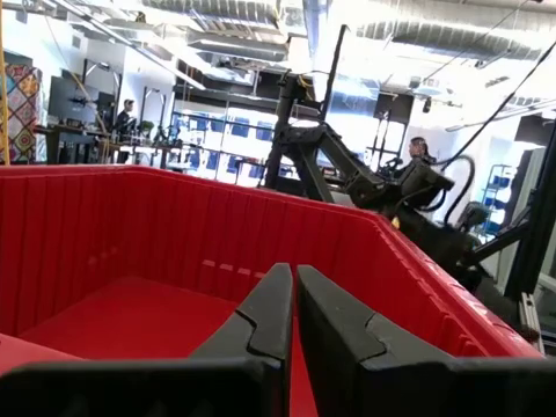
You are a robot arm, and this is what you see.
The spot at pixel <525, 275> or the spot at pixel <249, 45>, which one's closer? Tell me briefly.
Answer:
The closer one is the spot at pixel <525, 275>.
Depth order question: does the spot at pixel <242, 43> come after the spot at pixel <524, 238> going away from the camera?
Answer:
Yes.
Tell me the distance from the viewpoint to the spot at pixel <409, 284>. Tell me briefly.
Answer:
Roughly 11.6 inches from the viewpoint.
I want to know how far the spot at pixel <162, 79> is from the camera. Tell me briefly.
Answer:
About 231.0 inches from the camera.
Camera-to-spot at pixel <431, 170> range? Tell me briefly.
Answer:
25.1 inches from the camera.
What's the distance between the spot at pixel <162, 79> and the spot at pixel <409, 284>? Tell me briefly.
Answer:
It comes to 246.7 inches.
